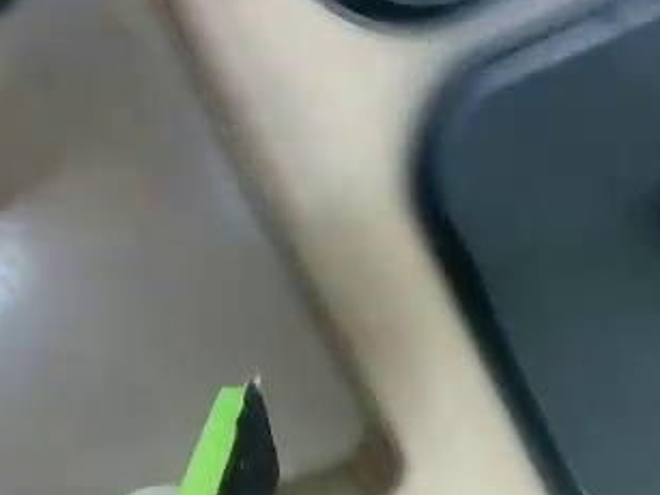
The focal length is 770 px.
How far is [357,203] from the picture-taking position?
34.3cm

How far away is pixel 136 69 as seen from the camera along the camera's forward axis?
0.338 metres

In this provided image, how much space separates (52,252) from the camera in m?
0.367

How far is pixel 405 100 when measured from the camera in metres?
0.328

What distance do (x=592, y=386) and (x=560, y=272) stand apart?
0.198 feet

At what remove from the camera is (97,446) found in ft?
1.293

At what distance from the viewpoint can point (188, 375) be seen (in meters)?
0.374

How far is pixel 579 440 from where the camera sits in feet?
1.174

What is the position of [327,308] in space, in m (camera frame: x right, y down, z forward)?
(-0.001, 0.028, 0.358)

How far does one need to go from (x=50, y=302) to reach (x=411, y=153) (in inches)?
7.63

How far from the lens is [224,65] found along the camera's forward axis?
335mm

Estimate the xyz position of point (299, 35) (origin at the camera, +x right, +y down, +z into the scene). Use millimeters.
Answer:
(-15, -91, 327)

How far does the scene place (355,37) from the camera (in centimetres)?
32.4

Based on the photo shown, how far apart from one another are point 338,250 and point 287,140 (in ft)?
0.178

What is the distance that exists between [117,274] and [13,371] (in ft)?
0.290

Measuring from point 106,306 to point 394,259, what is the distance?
142mm

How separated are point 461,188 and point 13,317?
9.23 inches

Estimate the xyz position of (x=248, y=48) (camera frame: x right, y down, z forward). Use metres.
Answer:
(-0.037, -0.086, 0.332)
